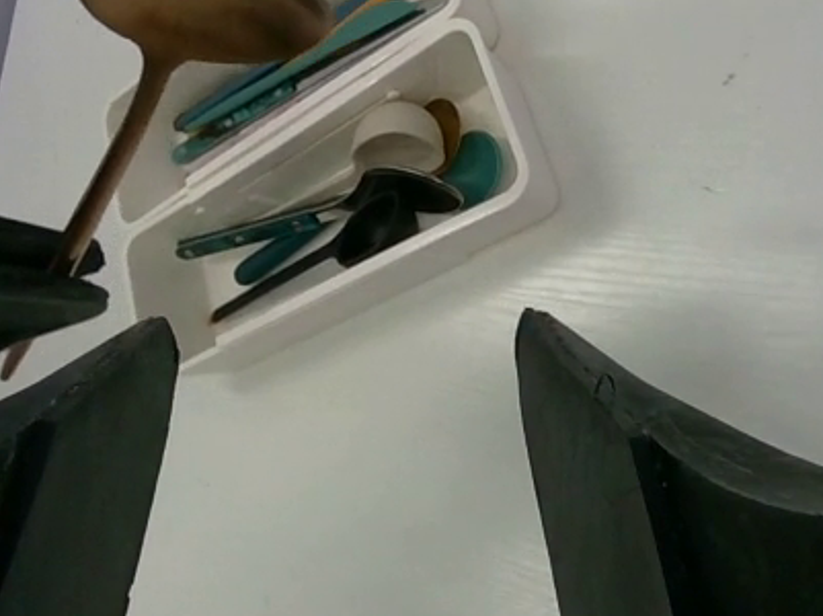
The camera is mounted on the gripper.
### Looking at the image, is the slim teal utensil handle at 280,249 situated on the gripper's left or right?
Relative to the end effector, the slim teal utensil handle at 280,249 falls on the left.

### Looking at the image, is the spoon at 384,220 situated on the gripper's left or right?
Relative to the end effector, the spoon at 384,220 falls on the right.

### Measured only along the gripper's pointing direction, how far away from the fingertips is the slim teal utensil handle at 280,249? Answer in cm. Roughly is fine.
In the pointing direction, the distance still to close between the jaws and the slim teal utensil handle at 280,249 is 22 cm.

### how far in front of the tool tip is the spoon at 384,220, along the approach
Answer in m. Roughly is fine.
The forward offset of the spoon at 384,220 from the gripper's fingertips along the tool axis is 0.20 m.

